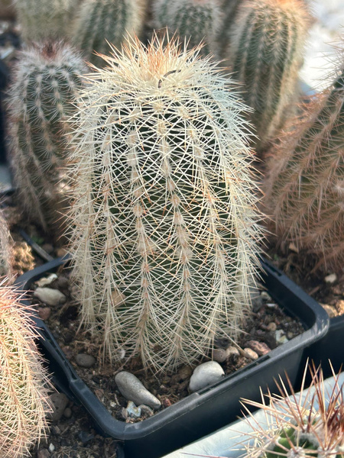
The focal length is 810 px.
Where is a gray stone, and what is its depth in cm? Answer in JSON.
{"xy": [135, 390], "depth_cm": 24.2}
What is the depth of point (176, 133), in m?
0.218
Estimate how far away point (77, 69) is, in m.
0.289
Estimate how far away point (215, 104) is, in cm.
22.6
